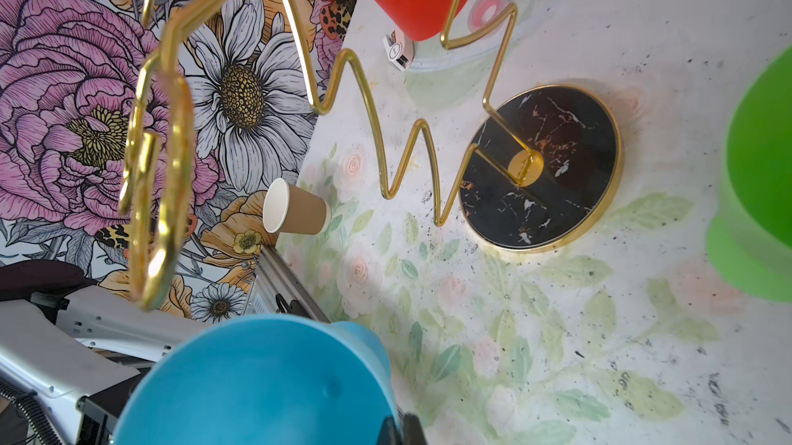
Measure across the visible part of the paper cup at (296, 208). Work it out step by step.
Physical size ≈ 7.3 cm
Opposite edges: (285, 232), (305, 191)
Apparent size = √((305 − 285)² + (232 − 191)²) = 46 px
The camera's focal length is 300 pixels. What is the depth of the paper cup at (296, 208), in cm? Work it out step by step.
Distance = focal length × physical size ÷ apparent size = 300 × 7.3 ÷ 46 = 47.6 cm
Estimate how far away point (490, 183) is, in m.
0.326
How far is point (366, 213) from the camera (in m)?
0.493
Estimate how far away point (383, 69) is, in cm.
51.0
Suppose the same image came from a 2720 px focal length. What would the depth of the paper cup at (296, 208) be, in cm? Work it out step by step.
Distance = focal length × physical size ÷ apparent size = 2720 × 7.3 ÷ 46 = 431.7 cm
